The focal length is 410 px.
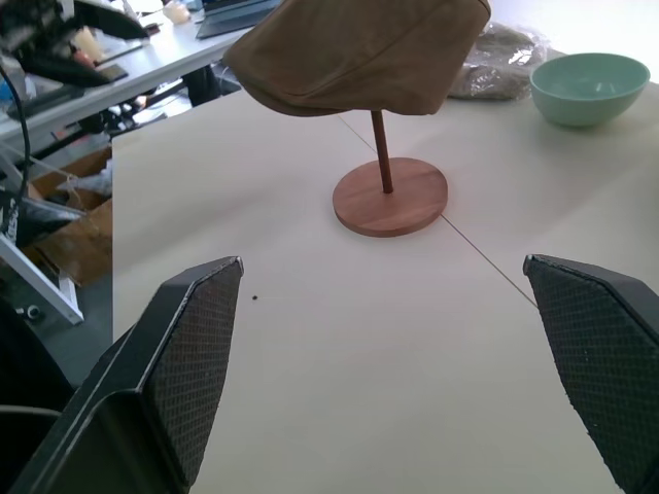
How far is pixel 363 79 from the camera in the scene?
32.8cm

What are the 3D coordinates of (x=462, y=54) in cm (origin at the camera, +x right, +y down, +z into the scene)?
(11.2, -15.6, 32.7)

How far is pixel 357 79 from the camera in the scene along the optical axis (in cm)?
32.8

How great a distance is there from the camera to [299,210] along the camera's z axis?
51.9 centimetres

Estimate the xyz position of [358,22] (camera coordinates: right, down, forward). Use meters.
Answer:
(0.027, -0.176, 0.316)

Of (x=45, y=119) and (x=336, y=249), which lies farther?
(x=45, y=119)

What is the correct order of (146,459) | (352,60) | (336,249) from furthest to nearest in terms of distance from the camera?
(336,249) > (352,60) > (146,459)

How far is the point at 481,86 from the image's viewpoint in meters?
0.604

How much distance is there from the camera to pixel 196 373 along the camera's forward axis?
0.072 metres

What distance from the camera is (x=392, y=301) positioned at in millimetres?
395

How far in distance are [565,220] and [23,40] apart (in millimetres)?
548

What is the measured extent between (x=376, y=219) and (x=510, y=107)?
299 millimetres

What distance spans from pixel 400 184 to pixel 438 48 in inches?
7.74

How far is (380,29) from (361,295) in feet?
0.778

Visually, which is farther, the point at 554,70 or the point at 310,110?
the point at 554,70

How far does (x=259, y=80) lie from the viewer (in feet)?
1.151

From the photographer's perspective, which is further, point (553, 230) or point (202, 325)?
point (553, 230)

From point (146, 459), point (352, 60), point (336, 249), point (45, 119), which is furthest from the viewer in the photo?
point (45, 119)

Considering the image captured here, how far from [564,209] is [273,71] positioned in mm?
334

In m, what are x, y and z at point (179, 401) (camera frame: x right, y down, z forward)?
(-0.023, 0.025, 0.065)

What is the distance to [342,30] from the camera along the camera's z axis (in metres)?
0.321

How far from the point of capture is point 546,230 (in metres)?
0.419

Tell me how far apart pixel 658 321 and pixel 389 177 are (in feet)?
1.401
